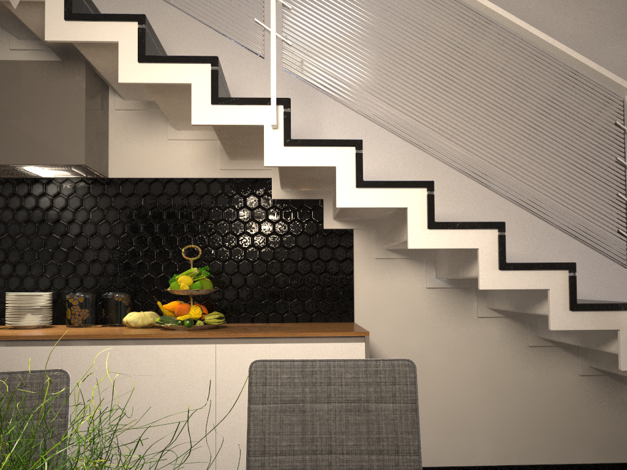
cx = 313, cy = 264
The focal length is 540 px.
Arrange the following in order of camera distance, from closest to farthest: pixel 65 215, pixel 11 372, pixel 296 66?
pixel 11 372 → pixel 296 66 → pixel 65 215

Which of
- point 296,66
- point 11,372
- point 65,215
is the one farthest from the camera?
point 65,215

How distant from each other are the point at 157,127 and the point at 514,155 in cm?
195

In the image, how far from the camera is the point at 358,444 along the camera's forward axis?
4.39 ft

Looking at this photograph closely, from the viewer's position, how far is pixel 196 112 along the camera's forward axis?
2204 millimetres

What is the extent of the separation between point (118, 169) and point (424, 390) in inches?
84.4

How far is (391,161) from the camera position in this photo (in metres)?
3.14

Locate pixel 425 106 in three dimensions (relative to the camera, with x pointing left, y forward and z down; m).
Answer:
(-0.45, 2.19, -0.64)

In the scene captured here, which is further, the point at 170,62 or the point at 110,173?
the point at 110,173

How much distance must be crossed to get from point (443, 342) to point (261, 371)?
1.96m

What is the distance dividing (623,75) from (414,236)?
200 centimetres

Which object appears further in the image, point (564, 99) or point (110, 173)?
point (110, 173)

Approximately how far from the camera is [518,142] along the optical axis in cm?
220

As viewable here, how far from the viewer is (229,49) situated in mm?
3122

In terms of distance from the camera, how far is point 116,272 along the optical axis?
119 inches

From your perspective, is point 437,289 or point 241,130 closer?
point 241,130

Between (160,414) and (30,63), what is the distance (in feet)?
6.08

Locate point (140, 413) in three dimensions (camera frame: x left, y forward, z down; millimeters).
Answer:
(777, 2434, 667)

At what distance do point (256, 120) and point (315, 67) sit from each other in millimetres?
319

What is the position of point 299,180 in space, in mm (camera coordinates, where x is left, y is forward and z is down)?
(74, 2783, -435)

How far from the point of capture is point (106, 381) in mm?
2431

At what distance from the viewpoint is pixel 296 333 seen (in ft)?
8.11

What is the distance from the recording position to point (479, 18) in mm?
2210
